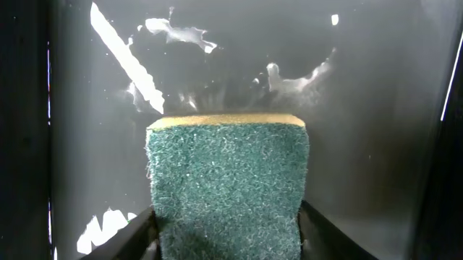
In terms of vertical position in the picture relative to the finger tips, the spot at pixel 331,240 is further down.
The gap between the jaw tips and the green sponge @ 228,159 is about 0.030 m.
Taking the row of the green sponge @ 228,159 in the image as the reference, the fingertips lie below it.
